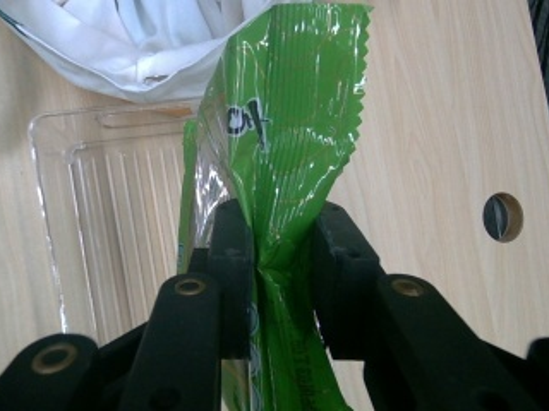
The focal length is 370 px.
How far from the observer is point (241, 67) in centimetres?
7.9

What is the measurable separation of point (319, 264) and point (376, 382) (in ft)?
0.085

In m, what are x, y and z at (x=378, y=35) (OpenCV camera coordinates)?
(0.096, -0.159, 0.355)

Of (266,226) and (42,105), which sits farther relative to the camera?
(42,105)

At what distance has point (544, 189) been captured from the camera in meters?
0.403

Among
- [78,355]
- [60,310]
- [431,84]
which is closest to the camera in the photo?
[78,355]

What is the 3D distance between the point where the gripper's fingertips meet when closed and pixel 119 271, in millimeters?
208

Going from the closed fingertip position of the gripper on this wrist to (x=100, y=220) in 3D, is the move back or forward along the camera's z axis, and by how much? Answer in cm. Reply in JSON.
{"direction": "forward", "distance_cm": 16.3}

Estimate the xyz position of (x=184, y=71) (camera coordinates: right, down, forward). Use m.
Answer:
(-0.049, -0.072, 0.197)

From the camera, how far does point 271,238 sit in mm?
87

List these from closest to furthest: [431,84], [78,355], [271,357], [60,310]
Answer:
[78,355]
[271,357]
[60,310]
[431,84]

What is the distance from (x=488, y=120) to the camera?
0.387m

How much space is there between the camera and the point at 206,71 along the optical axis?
20.8 centimetres

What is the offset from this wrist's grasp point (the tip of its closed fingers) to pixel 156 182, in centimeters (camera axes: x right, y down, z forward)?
(-9.3, -2.5, 17.7)

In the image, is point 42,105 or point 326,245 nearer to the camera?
point 326,245

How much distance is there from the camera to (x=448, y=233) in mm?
366

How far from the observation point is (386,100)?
0.355 meters

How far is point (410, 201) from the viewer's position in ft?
1.168

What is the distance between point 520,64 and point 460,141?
0.115 m

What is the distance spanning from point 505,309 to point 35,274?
42.1 centimetres

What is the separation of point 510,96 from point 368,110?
16.4cm

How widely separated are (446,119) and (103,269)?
338 millimetres

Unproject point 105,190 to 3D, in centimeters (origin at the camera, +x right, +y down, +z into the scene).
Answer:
(-13.1, -1.1, 27.8)

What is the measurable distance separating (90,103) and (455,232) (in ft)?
1.127

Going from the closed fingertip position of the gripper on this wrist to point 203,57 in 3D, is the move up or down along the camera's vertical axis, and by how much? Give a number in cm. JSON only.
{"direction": "up", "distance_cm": 8.7}

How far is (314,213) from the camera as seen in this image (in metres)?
0.090

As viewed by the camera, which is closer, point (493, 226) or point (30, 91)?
point (30, 91)
